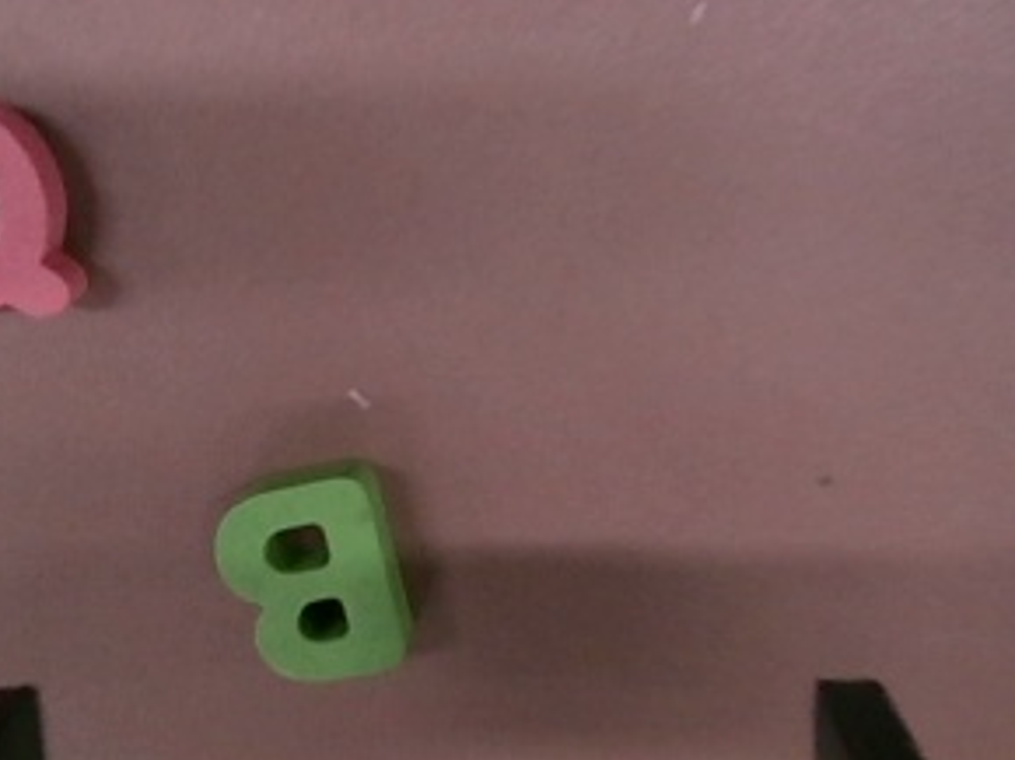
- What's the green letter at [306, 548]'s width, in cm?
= 2.3
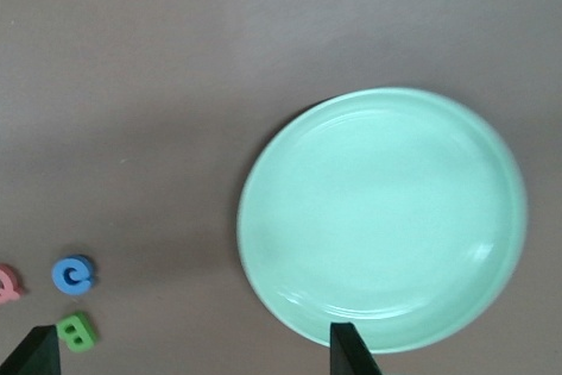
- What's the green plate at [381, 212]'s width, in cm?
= 20.0
